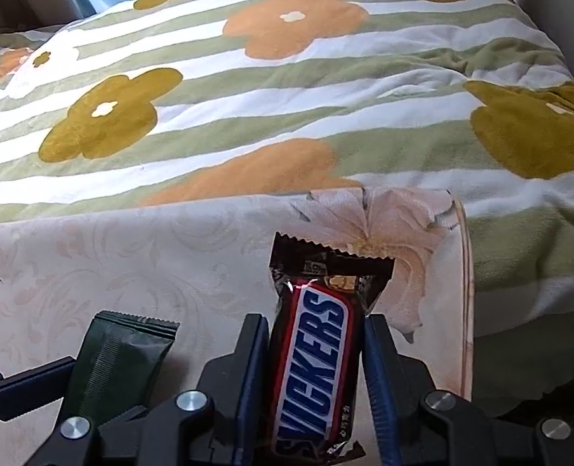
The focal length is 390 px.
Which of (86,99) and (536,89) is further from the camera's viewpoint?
(86,99)

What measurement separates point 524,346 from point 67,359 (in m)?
0.386

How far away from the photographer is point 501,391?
14.50 inches

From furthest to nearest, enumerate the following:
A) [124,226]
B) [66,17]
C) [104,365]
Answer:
1. [66,17]
2. [124,226]
3. [104,365]

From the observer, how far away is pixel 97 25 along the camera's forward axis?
875mm

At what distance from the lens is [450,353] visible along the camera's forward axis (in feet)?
0.449

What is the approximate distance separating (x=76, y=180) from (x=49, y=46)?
0.695 metres

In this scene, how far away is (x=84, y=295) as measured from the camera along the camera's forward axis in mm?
197

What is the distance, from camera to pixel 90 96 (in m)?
0.670

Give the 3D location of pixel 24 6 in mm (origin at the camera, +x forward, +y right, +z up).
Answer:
(1087, -1064, 888)

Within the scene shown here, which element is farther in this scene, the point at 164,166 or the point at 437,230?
the point at 164,166

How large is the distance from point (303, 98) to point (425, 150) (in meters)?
0.229

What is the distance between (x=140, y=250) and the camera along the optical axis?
0.205 meters

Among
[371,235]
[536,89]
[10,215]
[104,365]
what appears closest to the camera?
[104,365]

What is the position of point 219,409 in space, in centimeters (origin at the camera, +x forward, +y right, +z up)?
(7.6, -1.5, -3.7)

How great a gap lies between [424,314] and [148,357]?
0.380ft

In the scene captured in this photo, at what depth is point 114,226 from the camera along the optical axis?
0.218 meters

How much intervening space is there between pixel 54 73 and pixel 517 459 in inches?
41.70

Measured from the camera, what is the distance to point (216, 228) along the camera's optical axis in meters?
0.204

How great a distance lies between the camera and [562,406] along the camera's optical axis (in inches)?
16.44

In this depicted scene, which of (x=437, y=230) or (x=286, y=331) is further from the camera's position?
(x=437, y=230)

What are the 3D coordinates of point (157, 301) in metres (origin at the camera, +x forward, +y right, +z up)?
(0.186, -0.065, -0.034)

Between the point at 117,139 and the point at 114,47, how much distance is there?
38.4 centimetres
